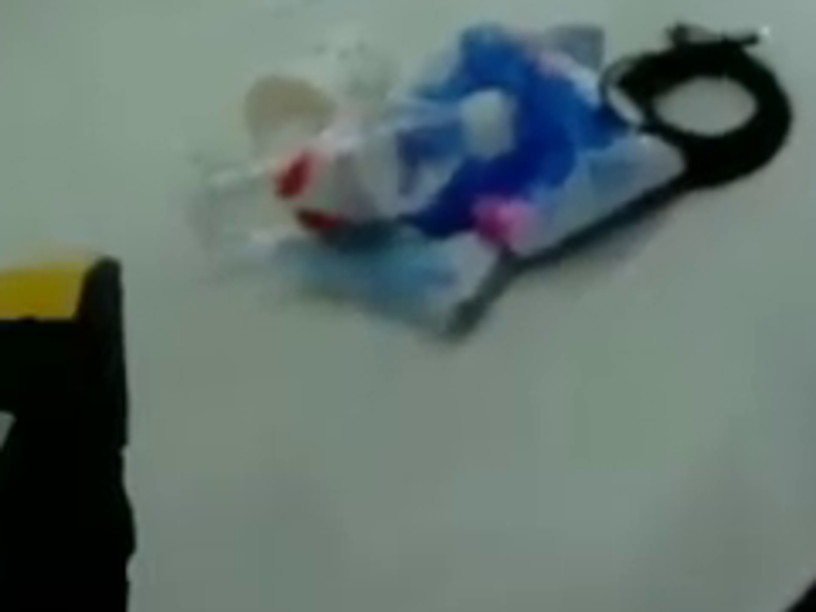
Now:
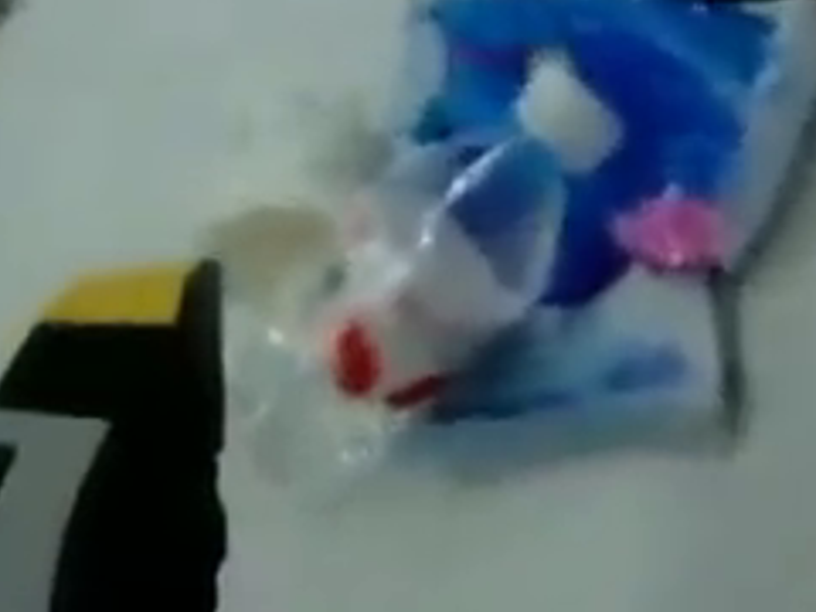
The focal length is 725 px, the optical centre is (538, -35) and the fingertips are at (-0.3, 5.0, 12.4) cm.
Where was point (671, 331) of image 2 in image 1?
[465, 269]
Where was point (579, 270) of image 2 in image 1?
[444, 211]
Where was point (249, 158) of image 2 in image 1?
[314, 60]
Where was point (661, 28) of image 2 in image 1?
[572, 112]
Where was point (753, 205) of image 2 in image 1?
[552, 231]
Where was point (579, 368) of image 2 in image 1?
[406, 264]
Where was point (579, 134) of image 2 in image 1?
[488, 136]
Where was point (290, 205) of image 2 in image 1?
[323, 91]
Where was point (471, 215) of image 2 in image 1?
[404, 143]
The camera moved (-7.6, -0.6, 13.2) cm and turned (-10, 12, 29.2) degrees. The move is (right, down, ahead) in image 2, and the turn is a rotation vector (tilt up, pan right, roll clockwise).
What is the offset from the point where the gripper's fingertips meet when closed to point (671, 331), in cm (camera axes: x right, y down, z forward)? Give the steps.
Same point in image 1: (465, 269)
Lens distortion: large, but it has little effect on this depth
With the camera's turn undone = (465, 269) rotated by (10, -12, -29.2) degrees = (446, 172)
Shift in x = 446 - 671 = -225 px
Pixels from centre = 446 - 538 = -92 px
Depth = (focal length × move right - pixels from centre × move ahead) / shift = (725 × (-7.6) - (-92) × 13.2) / (-225) = (-5510 - (-1214.4)) / (-225) = -4295.6 / (-225) = 19.1 cm
Right of the camera ≈ 3.9 cm
Down from the camera ≈ 10.8 cm
From the fingertips = (right, down, depth) - fingertips = (3.9, 10.8, 19.1) - (-0.3, 5.0, 12.4) = (4.2, 5.8, 6.7) cm
If I closed now, would that point be between the fingertips? no
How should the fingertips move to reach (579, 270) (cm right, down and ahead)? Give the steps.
Same point in image 1: (444, 211)
Lens distortion: large, but it has little effect on this depth
With the camera's turn undone = (444, 211) rotated by (10, -12, -29.2) degrees = (400, 138)
Shift in x = 400 - 579 = -179 px
Pixels from centre = 400 - 538 = -138 px
Depth = (focal length × move right - pixels from centre × move ahead) / shift = (725 × (-7.6) - (-138) × 13.2) / (-179) = (-5510 - (-1821.6)) / (-179) = -3688.4 / (-179) = 20.6 cm
Right of the camera ≈ 1.3 cm
Down from the camera ≈ 9.3 cm
From the fingertips = (right, down, depth) - fingertips = (1.3, 9.3, 20.6) - (-0.3, 5.0, 12.4) = (1.6, 4.3, 8.2) cm
If I closed now, would that point be between the fingertips? no
